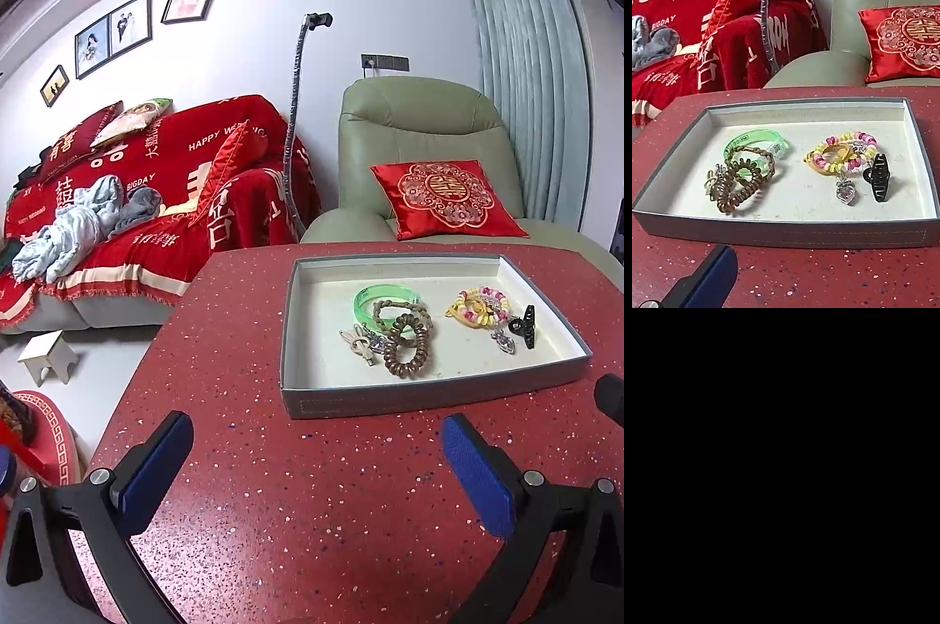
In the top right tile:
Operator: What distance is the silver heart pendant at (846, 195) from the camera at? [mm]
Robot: 264 mm
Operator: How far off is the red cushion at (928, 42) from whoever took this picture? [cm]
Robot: 70.5 cm
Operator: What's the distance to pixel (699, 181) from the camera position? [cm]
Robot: 33.1 cm
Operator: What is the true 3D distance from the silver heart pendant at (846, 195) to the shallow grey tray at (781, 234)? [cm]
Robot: 7.8 cm
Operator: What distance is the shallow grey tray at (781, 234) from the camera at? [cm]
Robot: 22.3 cm
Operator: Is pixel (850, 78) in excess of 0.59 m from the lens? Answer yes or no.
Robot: yes
